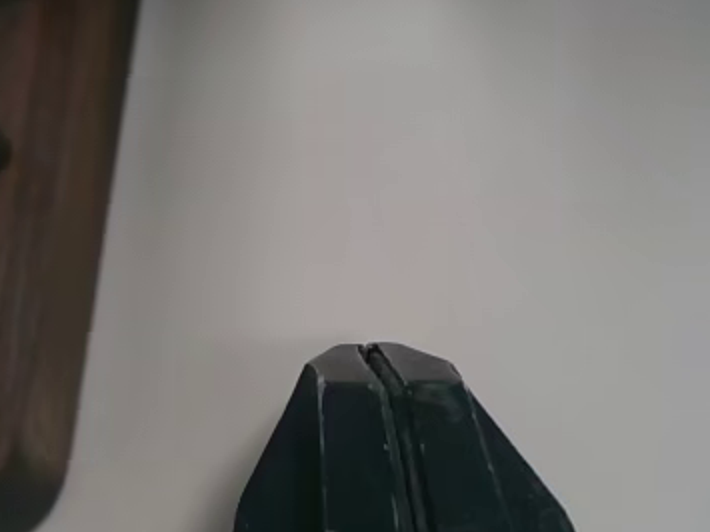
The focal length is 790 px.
How far is pixel (105, 99) from where the picture was taken? (in m) About 0.130 m.
Is pixel (121, 9) further away from the camera than pixel (443, 481)? (Y/N) Y
How much is the distance from pixel (121, 9) to pixel (123, 57)? (in m) About 0.009 m apart.
Give me the depth of pixel (123, 57). (in m) It's roughly 0.137 m from the lens.
Report the depth value at pixel (45, 405). (in m) Maybe 0.100 m.
How much farther away does pixel (151, 431) sit than pixel (399, 459)? (in m) Roughly 0.039 m.
